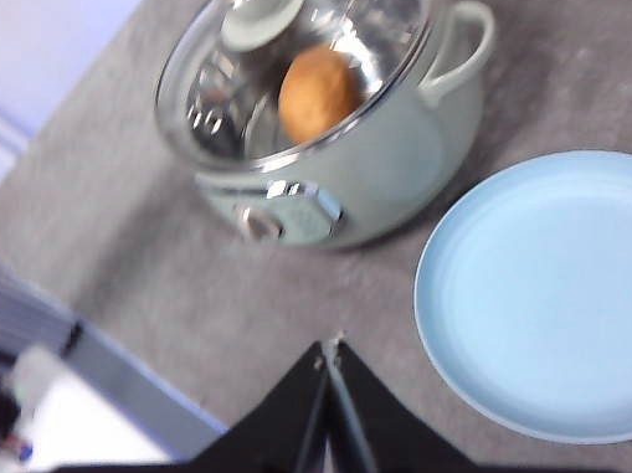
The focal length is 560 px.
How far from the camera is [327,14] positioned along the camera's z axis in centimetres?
49.0

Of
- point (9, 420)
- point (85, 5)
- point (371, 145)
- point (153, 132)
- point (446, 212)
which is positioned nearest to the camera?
point (371, 145)

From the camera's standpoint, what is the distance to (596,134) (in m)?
0.418

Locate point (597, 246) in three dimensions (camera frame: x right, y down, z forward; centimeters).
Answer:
(18.9, 0.7, 37.3)

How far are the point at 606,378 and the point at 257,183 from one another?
0.828ft

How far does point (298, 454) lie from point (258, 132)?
459 mm

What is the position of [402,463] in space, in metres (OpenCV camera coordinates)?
(0.012, 0.032, 0.078)

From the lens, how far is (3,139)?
1.385 m

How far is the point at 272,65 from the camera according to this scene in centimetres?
51.9

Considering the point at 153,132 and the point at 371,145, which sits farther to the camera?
the point at 153,132

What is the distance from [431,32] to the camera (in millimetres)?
358

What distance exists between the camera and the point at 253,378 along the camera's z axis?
0.457 meters

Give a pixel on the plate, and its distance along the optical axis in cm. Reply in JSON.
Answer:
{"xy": [574, 292], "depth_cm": 36.6}

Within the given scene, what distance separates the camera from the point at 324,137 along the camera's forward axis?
0.357m

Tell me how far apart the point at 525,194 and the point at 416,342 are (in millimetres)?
135

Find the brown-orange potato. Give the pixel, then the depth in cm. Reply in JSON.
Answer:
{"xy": [317, 91], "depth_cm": 43.9}

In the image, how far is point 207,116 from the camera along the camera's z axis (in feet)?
1.589

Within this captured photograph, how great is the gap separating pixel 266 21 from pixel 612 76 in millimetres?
270

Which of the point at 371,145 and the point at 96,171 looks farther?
the point at 96,171
